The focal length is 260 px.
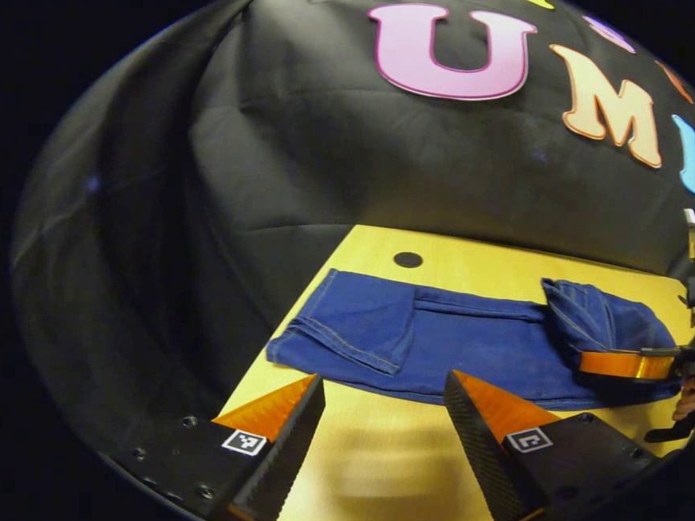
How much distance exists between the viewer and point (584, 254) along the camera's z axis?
1.261ft

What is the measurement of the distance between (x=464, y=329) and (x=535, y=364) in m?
0.10

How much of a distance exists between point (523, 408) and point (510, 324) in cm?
22.2

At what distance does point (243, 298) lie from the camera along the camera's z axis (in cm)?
63.1

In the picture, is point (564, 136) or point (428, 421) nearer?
point (428, 421)

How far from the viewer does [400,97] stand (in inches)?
13.64

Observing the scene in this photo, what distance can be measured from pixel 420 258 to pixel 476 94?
1.129 feet

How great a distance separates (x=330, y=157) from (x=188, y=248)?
1.166 ft

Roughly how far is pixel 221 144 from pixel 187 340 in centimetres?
46.4

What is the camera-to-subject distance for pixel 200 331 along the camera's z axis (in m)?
0.49

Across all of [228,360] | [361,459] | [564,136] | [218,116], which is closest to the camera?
[361,459]

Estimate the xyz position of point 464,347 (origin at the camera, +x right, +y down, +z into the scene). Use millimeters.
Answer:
(125, 107, 241)

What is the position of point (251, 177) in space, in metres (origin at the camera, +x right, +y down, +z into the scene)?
(-0.205, -0.197, 0.486)

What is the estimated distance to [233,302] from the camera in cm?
60.0

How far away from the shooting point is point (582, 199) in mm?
322

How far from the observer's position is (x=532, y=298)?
30.3 centimetres

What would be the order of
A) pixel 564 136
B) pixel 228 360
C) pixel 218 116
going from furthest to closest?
pixel 228 360 > pixel 218 116 > pixel 564 136

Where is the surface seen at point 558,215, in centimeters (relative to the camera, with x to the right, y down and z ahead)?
(40.5, -11.1, 36.5)

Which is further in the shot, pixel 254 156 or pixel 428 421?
pixel 254 156

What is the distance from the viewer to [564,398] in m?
0.15

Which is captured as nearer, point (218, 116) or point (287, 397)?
point (287, 397)

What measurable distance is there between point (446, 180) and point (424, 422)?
0.42m

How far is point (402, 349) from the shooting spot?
0.811ft
